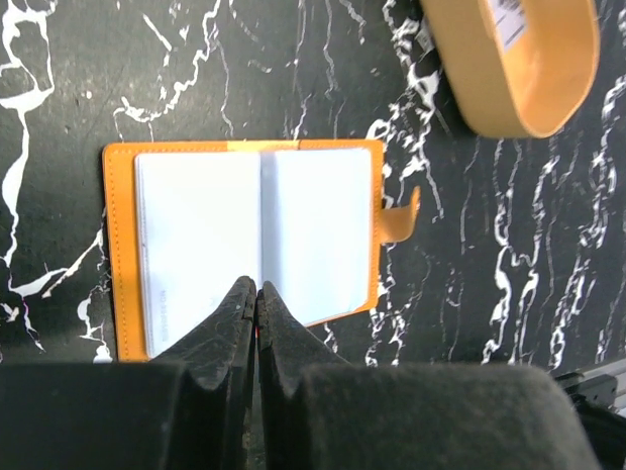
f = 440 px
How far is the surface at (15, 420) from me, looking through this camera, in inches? 1.1 in
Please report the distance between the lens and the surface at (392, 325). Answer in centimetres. 30.2 cm
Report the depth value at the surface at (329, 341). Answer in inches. 10.7 in
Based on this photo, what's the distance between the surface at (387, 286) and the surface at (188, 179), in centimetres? 15.6 cm
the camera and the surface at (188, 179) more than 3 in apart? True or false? true
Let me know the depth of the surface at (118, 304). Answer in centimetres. 18.7 cm
